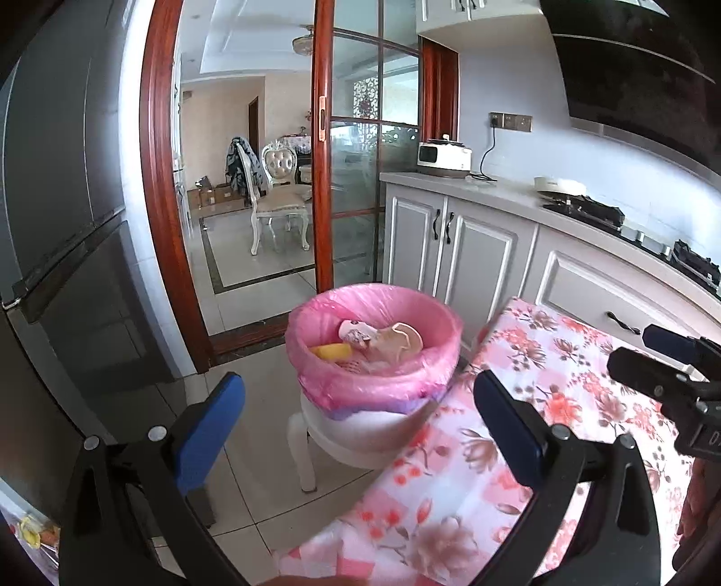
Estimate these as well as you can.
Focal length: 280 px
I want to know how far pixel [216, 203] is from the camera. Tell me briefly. 4537 millimetres.
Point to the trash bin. [374, 347]
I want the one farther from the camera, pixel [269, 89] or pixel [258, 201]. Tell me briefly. The farther one is pixel [269, 89].
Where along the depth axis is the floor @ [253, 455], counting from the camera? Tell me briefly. It's roughly 801 millimetres from the lens.
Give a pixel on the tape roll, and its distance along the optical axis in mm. I can't spot any tape roll.
